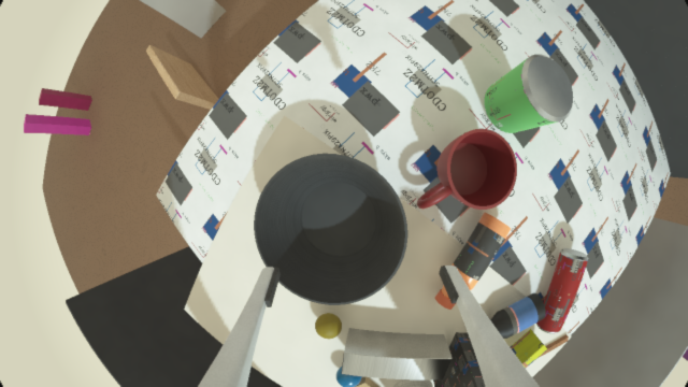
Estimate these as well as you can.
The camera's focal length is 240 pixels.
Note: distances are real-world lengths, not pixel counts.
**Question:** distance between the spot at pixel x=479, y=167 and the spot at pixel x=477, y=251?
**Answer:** 0.108 metres.

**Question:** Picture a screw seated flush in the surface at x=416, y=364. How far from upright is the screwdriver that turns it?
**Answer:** 1 deg.

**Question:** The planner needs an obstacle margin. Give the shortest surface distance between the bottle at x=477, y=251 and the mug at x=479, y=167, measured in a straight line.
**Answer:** 0.019 metres.

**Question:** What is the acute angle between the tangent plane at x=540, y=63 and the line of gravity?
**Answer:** 90 deg.

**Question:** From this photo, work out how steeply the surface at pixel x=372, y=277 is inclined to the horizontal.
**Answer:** 72 deg.

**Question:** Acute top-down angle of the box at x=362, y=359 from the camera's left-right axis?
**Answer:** 4 deg.

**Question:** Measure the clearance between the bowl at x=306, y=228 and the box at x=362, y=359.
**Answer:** 0.094 metres.

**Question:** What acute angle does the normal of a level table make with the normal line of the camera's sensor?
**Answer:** 10 deg.

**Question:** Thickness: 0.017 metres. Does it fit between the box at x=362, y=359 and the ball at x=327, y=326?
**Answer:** No.

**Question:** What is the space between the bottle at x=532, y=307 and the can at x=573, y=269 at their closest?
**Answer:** 0.006 metres.

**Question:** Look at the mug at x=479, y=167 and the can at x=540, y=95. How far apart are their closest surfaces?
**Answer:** 0.033 metres.

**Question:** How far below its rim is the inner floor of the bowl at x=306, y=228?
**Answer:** 0.074 metres.

